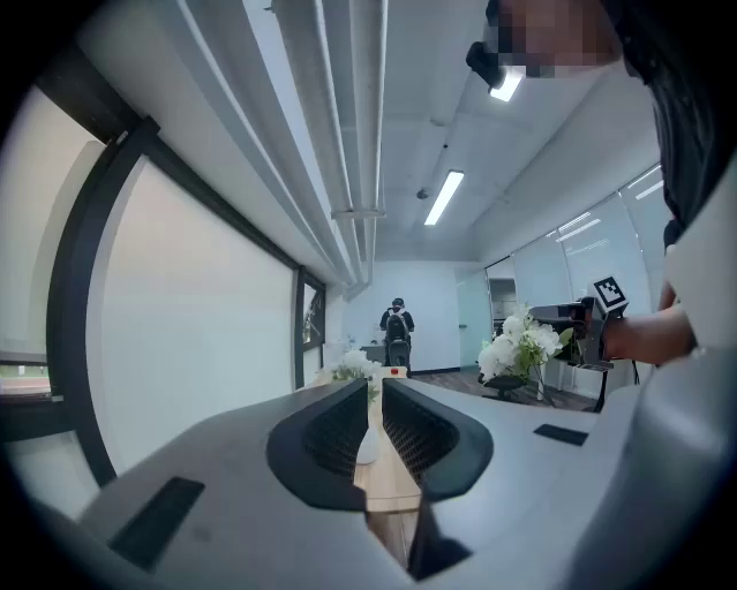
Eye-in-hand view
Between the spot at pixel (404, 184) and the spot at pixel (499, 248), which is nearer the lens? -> spot at pixel (404, 184)
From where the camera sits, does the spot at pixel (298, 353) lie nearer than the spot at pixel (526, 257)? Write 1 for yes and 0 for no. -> 1
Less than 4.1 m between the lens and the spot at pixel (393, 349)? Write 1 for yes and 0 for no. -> 1
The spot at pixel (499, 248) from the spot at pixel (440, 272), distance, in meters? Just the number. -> 1.33
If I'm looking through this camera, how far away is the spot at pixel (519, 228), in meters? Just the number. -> 2.29
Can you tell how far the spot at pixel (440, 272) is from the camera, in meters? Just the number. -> 3.59
